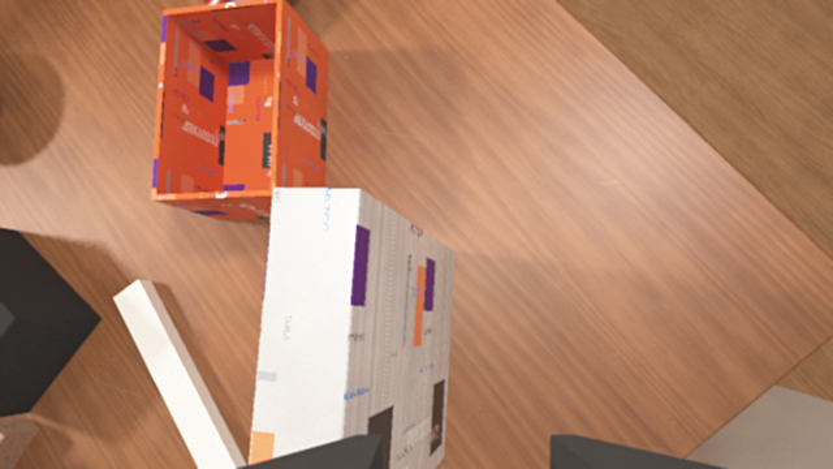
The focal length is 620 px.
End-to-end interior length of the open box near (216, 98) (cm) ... 12.6
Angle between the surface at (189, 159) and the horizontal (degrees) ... 90
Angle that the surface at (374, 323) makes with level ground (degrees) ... 90
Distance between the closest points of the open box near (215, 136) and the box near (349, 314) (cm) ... 6.9
